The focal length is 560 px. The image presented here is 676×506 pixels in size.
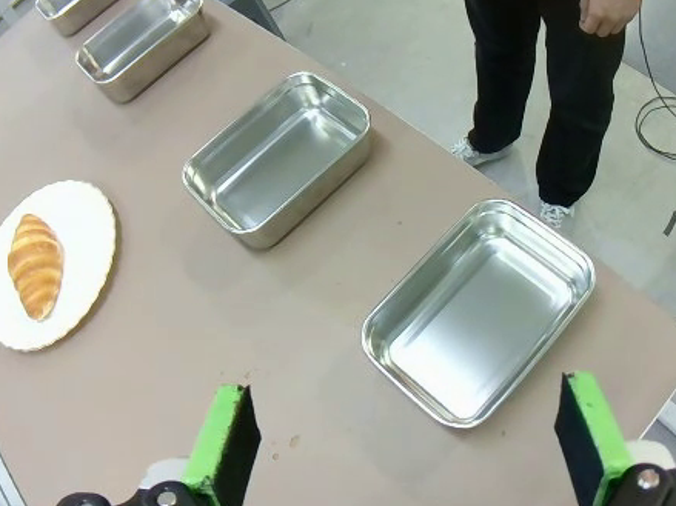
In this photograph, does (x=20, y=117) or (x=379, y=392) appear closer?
(x=379, y=392)

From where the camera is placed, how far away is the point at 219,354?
0.526 m

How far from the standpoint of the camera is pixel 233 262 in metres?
0.567

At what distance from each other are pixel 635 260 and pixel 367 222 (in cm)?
113.2

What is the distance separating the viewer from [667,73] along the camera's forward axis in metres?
1.610

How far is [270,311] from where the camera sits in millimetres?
535

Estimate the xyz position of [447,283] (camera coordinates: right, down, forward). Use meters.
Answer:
(0.100, 0.028, 0.500)

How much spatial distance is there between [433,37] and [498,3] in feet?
3.013

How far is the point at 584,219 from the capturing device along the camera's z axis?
1.455 metres

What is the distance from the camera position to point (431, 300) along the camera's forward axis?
1.629 feet

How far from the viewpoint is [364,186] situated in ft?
1.879

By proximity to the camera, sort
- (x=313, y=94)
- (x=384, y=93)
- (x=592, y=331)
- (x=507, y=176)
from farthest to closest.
(x=384, y=93) > (x=507, y=176) > (x=313, y=94) > (x=592, y=331)

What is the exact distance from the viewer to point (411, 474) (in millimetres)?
442

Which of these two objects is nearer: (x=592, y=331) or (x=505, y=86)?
(x=592, y=331)

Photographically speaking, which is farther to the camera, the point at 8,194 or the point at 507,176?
the point at 507,176

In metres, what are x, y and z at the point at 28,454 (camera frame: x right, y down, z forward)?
(-0.346, 0.223, 0.522)

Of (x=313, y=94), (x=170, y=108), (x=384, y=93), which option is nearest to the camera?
(x=313, y=94)

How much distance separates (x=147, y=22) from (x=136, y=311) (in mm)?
461

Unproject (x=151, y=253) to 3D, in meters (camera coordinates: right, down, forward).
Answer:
(-0.208, 0.001, 0.595)

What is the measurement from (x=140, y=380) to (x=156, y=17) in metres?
0.546

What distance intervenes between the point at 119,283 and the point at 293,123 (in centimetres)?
26.8

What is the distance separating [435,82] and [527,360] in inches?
59.32

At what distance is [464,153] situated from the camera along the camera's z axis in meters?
1.588
